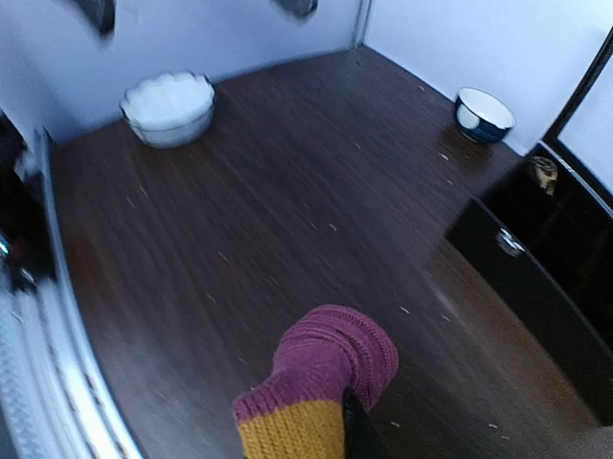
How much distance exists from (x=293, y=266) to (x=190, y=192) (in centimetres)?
15.8

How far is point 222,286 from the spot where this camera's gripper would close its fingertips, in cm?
23.7

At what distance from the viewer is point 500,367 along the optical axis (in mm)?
287

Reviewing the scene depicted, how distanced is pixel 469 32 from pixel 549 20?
0.536 ft

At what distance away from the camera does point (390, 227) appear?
37.9 cm

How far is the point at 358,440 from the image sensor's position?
62mm

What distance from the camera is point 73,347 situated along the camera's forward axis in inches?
9.75

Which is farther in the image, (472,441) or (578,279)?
(578,279)

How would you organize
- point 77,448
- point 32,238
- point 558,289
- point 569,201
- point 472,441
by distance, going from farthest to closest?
point 569,201 > point 32,238 > point 558,289 > point 472,441 > point 77,448

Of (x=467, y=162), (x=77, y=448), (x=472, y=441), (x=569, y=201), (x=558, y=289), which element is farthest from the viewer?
(x=467, y=162)

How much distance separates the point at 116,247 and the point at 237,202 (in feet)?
0.497

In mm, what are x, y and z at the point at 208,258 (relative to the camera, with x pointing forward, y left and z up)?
(327, 107, -33)

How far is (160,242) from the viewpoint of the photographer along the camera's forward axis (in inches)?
13.04

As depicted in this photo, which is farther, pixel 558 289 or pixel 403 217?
pixel 403 217

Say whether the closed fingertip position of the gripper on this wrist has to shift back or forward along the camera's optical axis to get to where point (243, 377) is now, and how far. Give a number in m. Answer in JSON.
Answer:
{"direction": "forward", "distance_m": 0.171}

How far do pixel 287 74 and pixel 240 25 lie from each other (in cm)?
13.4

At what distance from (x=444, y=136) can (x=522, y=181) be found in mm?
161

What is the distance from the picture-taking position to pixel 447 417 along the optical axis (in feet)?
0.837

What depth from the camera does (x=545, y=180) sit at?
379 millimetres

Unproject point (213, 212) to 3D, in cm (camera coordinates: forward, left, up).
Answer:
(36.1, 11.2, 1.7)

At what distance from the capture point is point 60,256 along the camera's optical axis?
30.0cm

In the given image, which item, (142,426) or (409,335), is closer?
(142,426)

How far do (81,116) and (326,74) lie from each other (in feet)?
1.498

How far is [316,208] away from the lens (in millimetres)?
381

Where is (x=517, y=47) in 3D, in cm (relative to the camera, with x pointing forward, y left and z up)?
(43.1, -36.3, 31.7)

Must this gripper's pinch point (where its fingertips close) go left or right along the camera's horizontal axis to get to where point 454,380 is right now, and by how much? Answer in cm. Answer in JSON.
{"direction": "right", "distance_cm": 14.1}

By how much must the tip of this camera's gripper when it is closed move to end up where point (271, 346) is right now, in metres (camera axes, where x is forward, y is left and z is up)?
(0.191, 0.038, -0.055)
